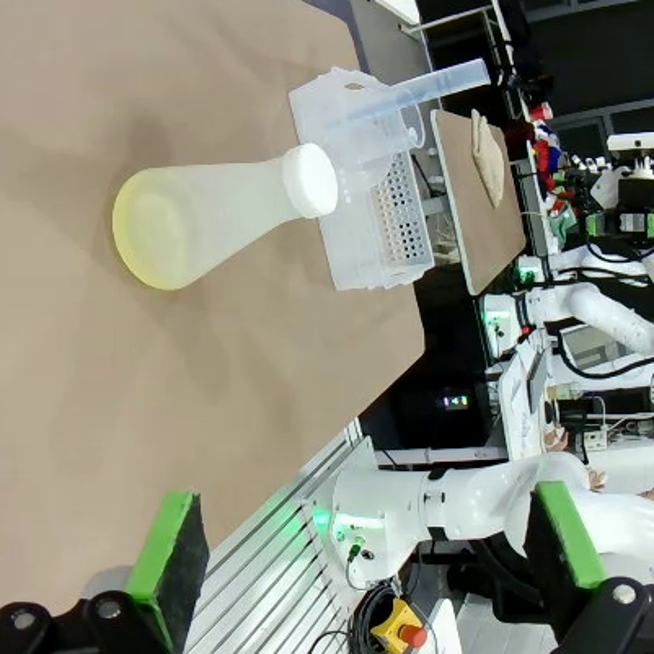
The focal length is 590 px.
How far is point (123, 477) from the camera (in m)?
0.415
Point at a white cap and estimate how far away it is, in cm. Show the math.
Location: (310, 180)
Edges: (301, 146), (319, 216)
Span in pixels = sqrt((319 - 301)^2 + (216 - 146)^2) = 72 px
Actual span ≈ 5.0 cm
Depth = focal length * actual span / span in pixels = 590 * 5.0 / 72 = 41.0 cm
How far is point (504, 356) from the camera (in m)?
2.038
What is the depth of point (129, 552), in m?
0.405
